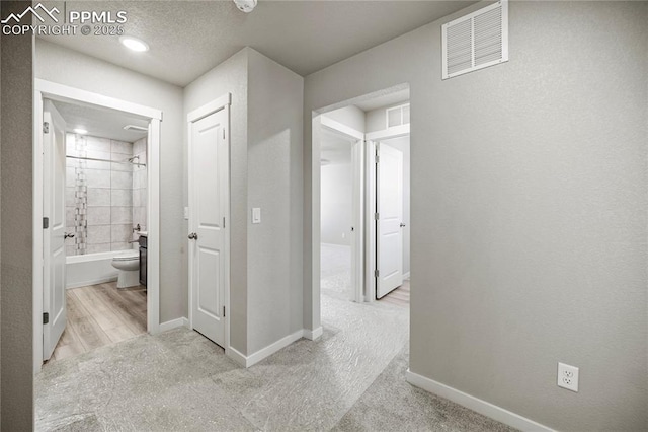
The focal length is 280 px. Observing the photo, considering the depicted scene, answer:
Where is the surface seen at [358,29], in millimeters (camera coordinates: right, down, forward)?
(246, -1306, 1968)

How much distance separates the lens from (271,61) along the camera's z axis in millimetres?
2389

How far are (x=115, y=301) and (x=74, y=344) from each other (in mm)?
1267

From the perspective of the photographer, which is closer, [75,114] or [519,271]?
[519,271]

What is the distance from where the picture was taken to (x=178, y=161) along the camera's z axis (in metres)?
2.90

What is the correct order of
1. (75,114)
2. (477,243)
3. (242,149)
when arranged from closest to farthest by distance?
(477,243), (242,149), (75,114)

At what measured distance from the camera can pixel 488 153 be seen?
1686mm

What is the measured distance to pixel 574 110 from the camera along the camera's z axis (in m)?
1.43

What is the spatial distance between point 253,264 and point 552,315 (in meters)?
1.95

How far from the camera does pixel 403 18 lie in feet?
6.06

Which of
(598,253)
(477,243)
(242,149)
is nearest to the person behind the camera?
(598,253)

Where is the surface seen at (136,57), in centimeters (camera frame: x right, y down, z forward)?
(-157, -132, 234)

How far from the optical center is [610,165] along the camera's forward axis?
136cm

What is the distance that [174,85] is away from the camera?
2.88 metres

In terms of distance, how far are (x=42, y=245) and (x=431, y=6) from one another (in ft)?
10.7

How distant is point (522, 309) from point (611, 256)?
19.1 inches

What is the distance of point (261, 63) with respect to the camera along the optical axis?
90.6 inches

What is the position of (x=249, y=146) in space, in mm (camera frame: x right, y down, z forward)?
(-586, -546, 2205)

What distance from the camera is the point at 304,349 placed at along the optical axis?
2.48 m

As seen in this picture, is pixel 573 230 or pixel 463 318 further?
pixel 463 318

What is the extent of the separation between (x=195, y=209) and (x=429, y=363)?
2.43 meters

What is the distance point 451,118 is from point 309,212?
142cm

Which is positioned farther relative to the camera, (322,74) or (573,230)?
(322,74)
